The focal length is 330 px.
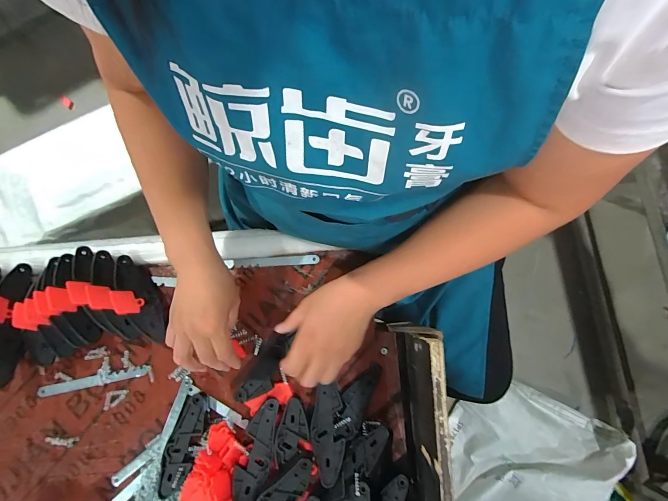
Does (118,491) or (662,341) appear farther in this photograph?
(662,341)

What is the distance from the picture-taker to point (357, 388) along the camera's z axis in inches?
16.59

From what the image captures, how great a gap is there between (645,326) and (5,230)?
5.975 ft

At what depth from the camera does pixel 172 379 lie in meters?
0.444

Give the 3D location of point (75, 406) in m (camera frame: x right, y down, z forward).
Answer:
(-0.349, 0.212, 0.454)

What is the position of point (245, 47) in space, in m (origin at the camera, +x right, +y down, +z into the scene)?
(-0.046, -0.108, 0.179)

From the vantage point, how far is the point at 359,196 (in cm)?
24.5

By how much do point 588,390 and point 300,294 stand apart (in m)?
1.153

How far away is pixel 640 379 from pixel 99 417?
1.465 m

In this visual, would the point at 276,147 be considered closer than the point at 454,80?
No

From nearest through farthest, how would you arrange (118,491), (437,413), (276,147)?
(276,147)
(437,413)
(118,491)

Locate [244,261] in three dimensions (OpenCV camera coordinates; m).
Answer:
(-0.127, 0.016, 0.472)

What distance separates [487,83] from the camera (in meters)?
0.159

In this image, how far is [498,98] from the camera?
0.164 meters

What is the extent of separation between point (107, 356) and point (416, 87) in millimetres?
511

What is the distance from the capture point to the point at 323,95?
19.5cm

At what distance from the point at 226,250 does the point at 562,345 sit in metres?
1.192

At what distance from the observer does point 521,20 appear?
0.137 metres

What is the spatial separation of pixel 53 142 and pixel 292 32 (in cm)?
94.2

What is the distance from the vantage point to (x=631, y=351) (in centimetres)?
106.2

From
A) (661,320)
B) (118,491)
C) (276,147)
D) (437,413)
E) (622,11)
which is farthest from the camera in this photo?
(661,320)

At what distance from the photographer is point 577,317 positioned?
1086 mm
